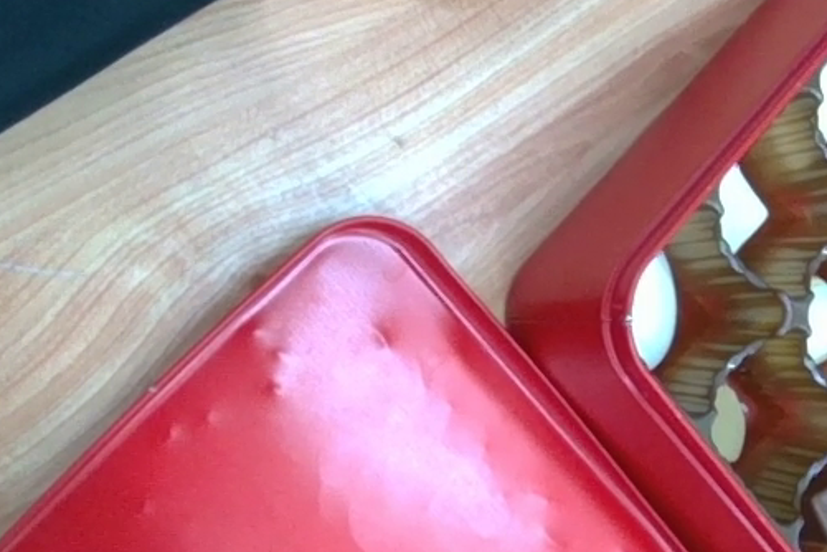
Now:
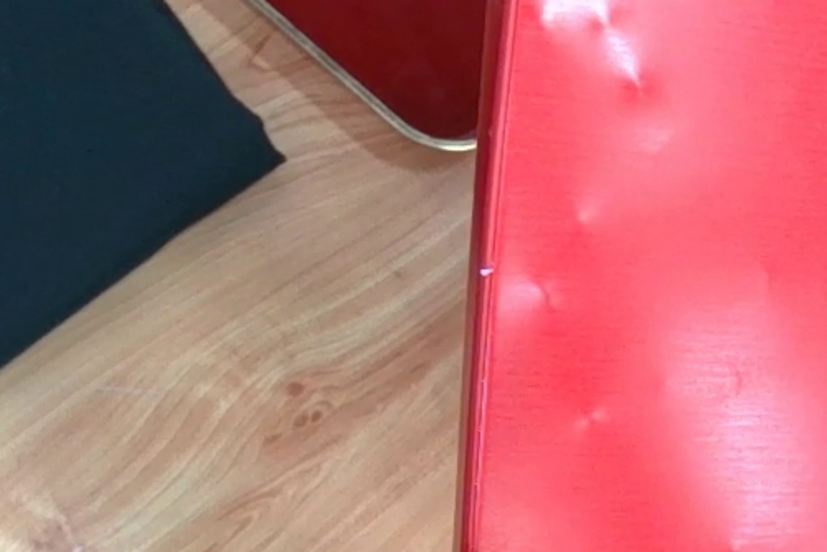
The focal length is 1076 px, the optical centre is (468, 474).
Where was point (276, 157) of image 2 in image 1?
out of view
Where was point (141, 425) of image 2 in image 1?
[50, 319]
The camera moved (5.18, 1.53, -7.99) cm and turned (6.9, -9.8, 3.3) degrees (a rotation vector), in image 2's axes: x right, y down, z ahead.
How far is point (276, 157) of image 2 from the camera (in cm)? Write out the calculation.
Match in image 1: out of view, so can't triangulate
Depth: about 35.1 cm
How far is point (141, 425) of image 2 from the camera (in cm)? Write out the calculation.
Match in image 1: (50, 319)
Lens distortion: small
With the camera's turn undone = (50, 319) rotated by (-6.9, 9.8, -3.3) degrees = (249, 472)
Parallax in x = 249 - 141 = 108 px
Pixels from centre = 249 - 468 = -219 px
Depth = (focal length * move right - pixels from centre * move ahead) / parallax = (1076 * 5.18 - (-219) * (-7.99)) / 108 = (5573.68 - 1749.81) / 108 = 3823.87 / 108 = 35.4 cm
